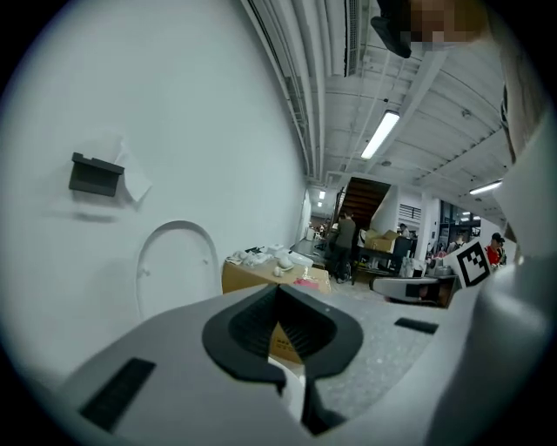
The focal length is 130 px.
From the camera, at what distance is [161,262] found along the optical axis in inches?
13.89

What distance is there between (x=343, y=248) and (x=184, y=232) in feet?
9.164

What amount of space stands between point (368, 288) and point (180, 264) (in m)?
3.241

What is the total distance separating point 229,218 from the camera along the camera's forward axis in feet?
3.033

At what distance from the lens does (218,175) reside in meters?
0.737

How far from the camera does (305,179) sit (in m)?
3.547

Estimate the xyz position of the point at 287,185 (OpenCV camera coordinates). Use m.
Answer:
(0.178, -0.585, 2.132)

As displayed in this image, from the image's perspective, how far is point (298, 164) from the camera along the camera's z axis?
2546mm

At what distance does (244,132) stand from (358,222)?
4.665 meters

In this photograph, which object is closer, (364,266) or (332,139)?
(332,139)

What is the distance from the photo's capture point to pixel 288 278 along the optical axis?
93.2 centimetres

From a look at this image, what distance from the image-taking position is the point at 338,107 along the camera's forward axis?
1523 mm

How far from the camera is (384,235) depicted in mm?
3009

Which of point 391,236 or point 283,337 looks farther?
point 391,236

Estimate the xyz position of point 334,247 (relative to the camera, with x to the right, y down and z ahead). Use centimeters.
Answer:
(128.7, 59.7, 275.6)

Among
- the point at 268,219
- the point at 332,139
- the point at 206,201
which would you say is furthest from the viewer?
the point at 332,139

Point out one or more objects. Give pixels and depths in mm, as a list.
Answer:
- upright lid (173, 260): 400 mm

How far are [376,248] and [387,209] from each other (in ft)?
5.004
